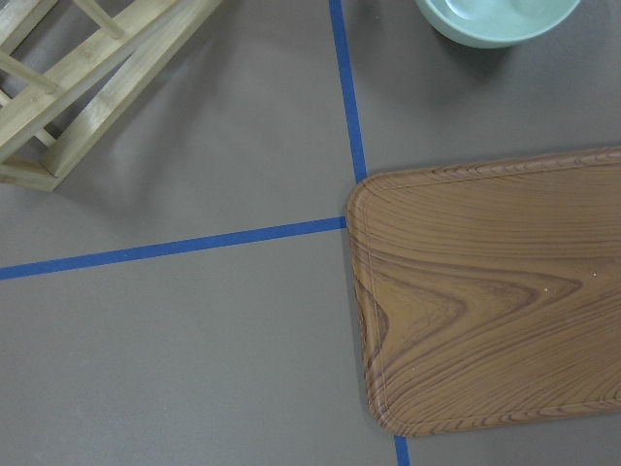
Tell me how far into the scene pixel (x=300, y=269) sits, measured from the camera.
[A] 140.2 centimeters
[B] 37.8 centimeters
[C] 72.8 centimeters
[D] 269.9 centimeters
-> [B] 37.8 centimeters
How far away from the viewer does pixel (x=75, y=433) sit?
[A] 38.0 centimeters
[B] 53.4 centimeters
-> [A] 38.0 centimeters
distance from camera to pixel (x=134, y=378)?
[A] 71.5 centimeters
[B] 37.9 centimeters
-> [B] 37.9 centimeters
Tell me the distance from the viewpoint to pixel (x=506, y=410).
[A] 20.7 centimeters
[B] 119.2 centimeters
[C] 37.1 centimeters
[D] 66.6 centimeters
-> [C] 37.1 centimeters
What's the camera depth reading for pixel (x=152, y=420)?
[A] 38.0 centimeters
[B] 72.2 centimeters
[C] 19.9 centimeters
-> [A] 38.0 centimeters
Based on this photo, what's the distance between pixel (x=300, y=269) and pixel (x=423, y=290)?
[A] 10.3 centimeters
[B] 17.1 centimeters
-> [A] 10.3 centimeters
